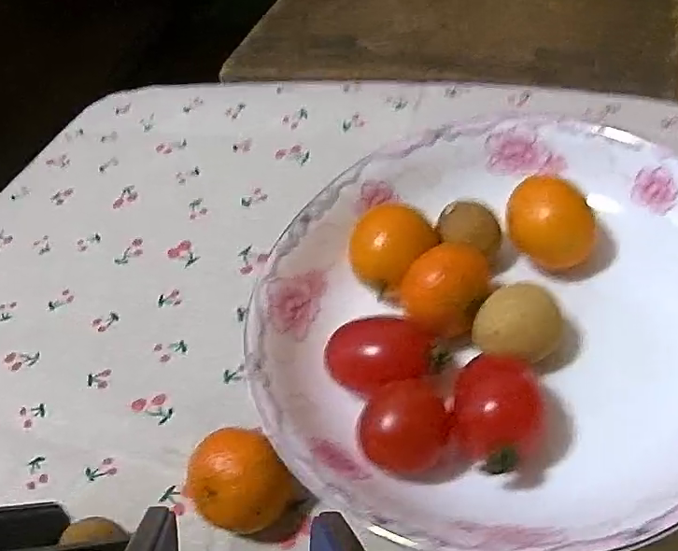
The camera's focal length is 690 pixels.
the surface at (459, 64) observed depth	37.5 cm
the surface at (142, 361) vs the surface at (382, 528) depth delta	10.6 cm
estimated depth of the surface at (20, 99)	49.8 cm
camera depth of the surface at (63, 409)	27.0 cm
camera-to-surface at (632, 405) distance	21.2 cm
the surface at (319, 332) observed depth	25.3 cm
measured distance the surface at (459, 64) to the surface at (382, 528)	27.7 cm
